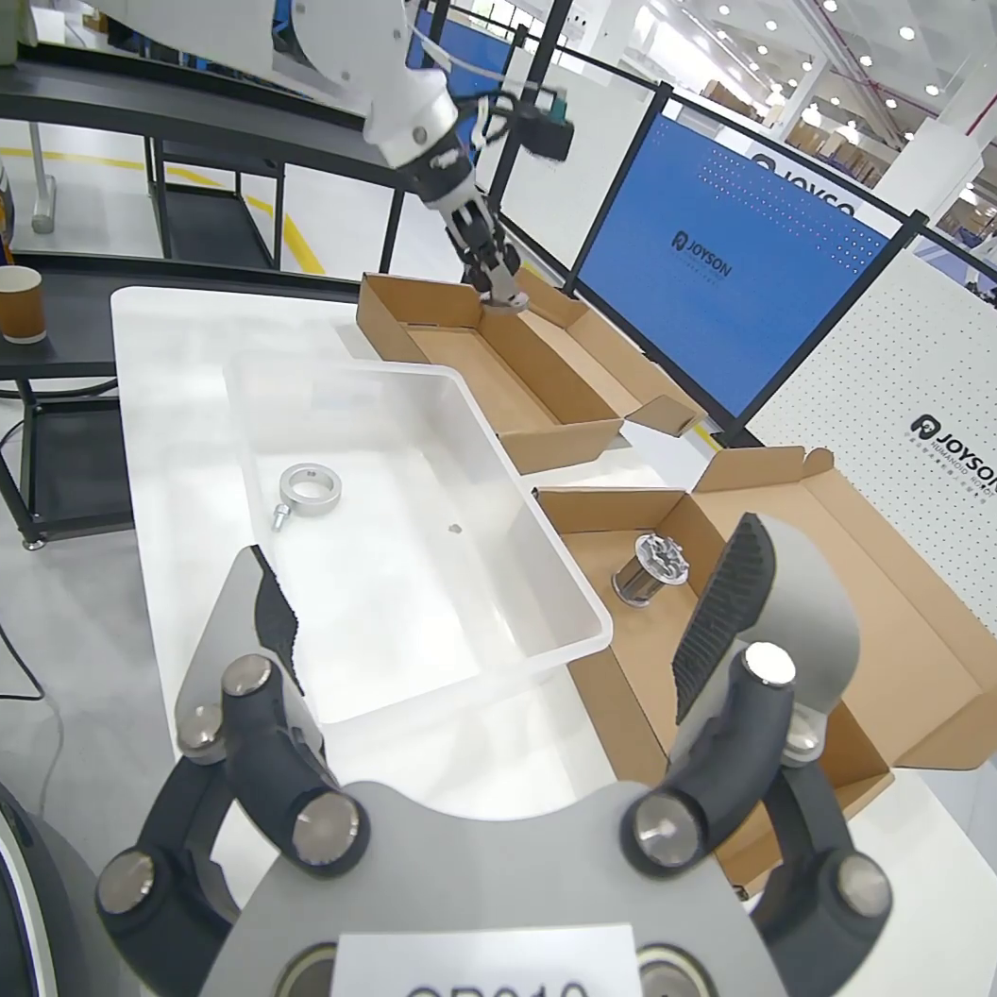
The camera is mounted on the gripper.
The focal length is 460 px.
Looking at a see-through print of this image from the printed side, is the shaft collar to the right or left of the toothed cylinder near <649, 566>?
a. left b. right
a. left
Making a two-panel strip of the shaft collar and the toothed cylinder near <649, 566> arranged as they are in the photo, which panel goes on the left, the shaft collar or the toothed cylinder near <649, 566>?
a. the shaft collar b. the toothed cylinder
a. the shaft collar
